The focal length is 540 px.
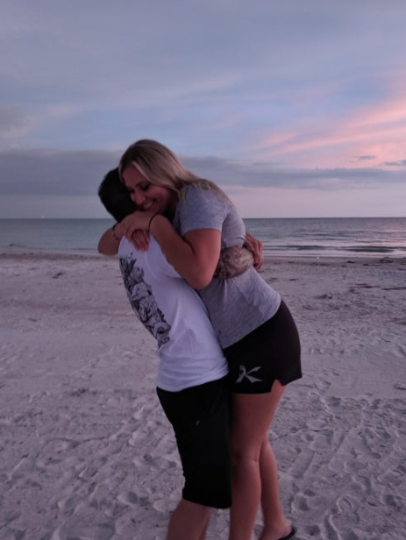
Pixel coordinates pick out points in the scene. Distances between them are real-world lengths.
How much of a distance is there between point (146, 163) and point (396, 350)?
17.8 ft

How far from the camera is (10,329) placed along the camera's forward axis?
793 cm

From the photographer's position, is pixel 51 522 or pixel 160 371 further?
pixel 51 522

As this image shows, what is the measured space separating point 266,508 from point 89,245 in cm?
3739

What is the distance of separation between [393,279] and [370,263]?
557 centimetres

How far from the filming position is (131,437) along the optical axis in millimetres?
4062

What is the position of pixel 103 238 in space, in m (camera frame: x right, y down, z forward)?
(-0.44, -0.14, 2.42)

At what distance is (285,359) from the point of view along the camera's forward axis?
2158 millimetres

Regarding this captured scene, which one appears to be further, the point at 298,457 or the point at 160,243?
the point at 298,457

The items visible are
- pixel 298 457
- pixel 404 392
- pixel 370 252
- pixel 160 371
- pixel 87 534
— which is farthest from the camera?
pixel 370 252

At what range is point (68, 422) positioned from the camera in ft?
14.3

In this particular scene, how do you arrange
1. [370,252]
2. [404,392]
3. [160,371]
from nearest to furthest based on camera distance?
[160,371]
[404,392]
[370,252]

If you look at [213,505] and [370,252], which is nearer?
[213,505]

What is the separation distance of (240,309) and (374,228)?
66564 millimetres

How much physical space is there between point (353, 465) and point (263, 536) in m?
1.21

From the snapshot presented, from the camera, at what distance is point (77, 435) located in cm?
412

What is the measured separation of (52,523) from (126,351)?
3710mm

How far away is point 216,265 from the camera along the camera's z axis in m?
1.94

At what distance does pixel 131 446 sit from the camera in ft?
12.8

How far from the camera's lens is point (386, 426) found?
4.22 m

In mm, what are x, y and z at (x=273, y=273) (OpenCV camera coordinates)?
(2105, 120, 16040)

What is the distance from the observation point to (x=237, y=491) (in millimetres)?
2220

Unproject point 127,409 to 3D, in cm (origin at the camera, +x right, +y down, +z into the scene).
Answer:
(-66, 123, 466)
